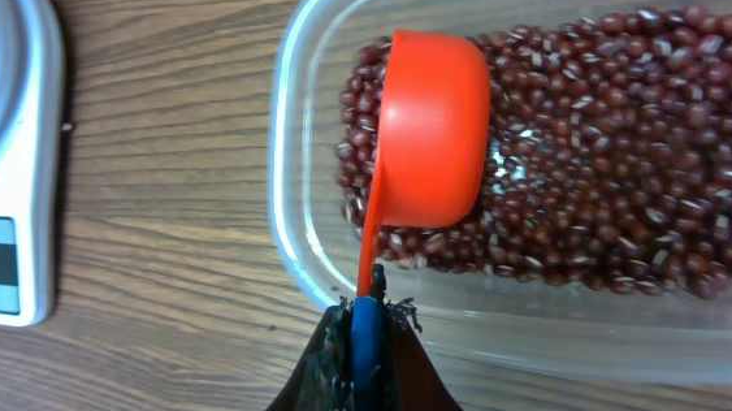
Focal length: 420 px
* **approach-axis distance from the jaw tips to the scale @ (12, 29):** 17 centimeters
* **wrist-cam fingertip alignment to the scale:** Left 20 centimeters, up 5 centimeters
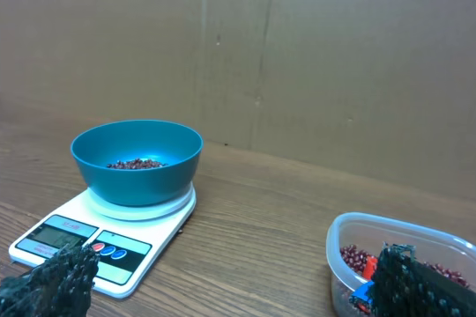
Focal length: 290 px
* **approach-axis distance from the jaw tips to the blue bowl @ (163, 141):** 36 centimeters
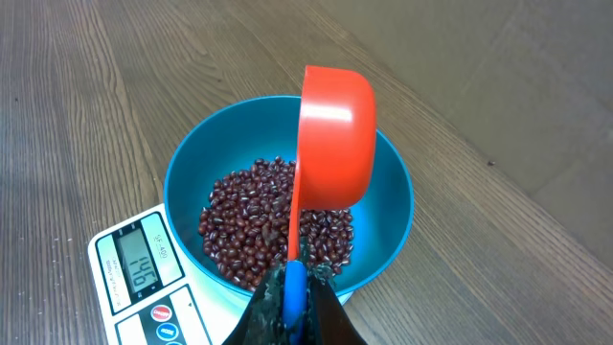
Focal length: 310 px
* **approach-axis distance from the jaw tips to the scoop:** 3 centimeters
